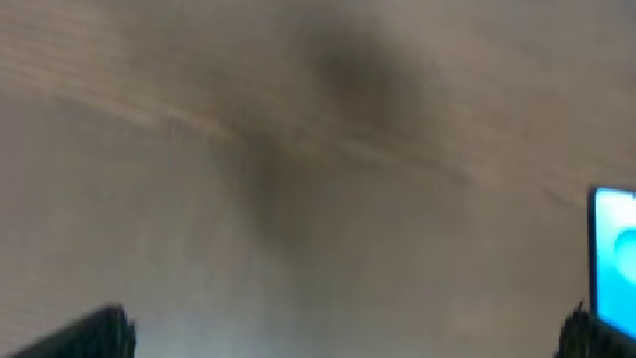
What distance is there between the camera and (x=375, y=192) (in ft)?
1.134

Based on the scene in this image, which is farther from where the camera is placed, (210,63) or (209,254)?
(210,63)

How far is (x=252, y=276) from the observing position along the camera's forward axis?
0.324m

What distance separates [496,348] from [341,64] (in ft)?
0.820

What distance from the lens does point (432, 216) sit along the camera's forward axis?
0.345 metres

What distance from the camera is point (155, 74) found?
13.91 inches

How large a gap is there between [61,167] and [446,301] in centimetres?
29.2

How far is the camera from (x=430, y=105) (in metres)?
0.369

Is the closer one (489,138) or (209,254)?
(209,254)

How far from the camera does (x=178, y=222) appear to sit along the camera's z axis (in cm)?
32.8

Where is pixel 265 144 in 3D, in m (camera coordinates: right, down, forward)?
(-0.039, -0.026, 0.347)

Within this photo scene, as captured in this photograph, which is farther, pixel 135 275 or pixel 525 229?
pixel 525 229

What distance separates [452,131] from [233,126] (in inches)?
6.92

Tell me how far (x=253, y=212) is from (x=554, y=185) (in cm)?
24.4

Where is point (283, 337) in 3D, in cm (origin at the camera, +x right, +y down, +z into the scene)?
(-2.3, 10.9, 31.5)

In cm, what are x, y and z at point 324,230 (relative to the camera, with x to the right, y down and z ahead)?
(0.6, 3.8, 33.5)

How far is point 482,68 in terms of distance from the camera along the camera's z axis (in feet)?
1.253

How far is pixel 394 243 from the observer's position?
33.8cm

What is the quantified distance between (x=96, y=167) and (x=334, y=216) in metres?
0.174

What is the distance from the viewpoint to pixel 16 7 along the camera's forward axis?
0.357 metres

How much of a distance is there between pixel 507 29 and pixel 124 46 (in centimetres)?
32.4
